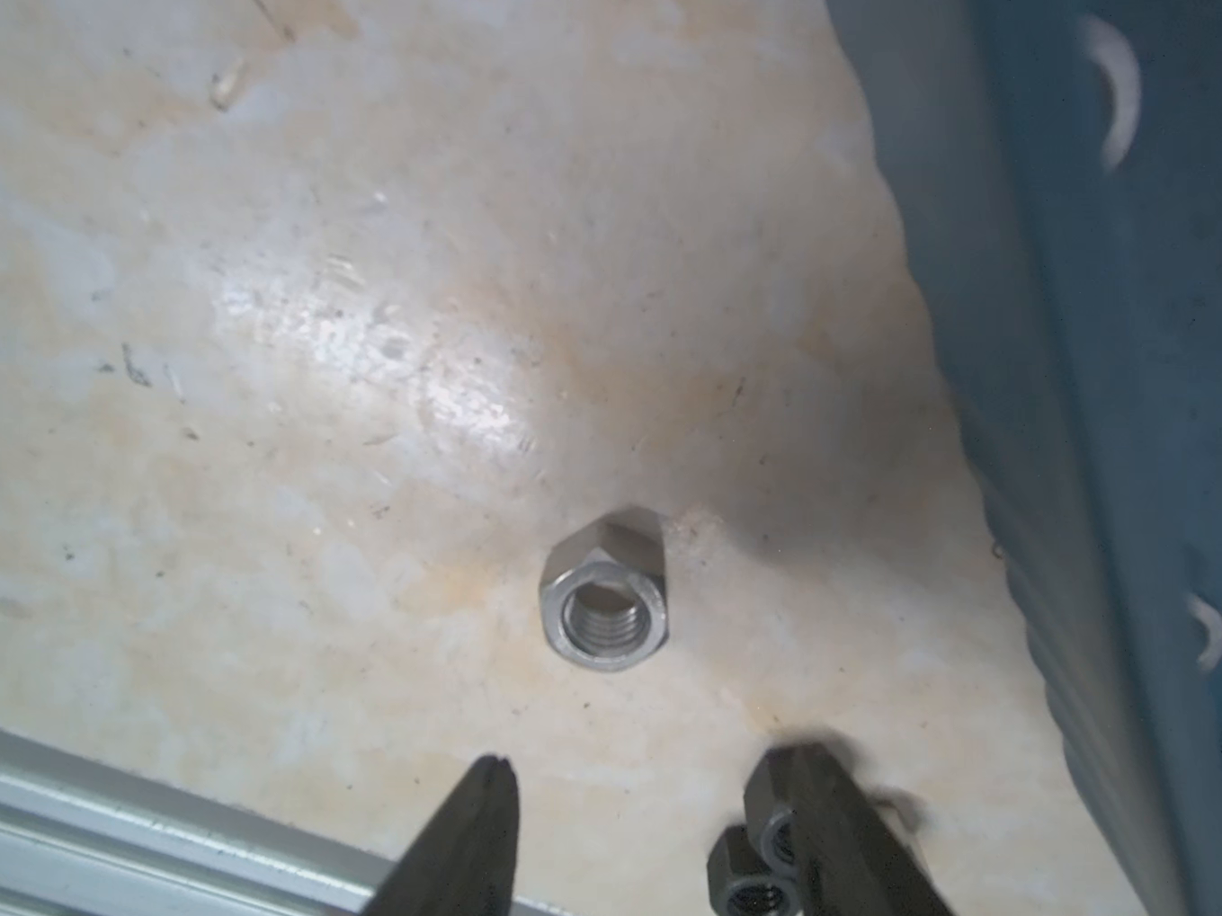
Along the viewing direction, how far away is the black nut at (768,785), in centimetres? 13.9
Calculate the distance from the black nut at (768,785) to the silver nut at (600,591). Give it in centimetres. 6.1
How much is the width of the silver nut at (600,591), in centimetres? 2.4
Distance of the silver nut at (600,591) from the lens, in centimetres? 12.2
